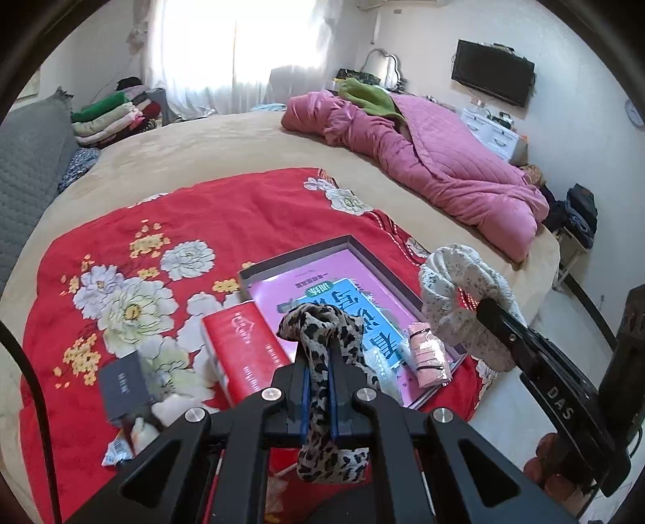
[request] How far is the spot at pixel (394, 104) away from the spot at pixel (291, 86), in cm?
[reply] Roughly 208.6 cm in a straight line.
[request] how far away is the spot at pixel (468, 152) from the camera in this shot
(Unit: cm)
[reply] Around 67.0 cm.
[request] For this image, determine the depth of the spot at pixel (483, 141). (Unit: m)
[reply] Close to 1.436 m.
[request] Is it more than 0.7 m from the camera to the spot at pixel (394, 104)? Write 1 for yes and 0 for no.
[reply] 1
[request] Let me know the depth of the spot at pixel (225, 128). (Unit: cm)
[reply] That's 107.8 cm.
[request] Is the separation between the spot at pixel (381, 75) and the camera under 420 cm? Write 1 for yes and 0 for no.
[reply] 1
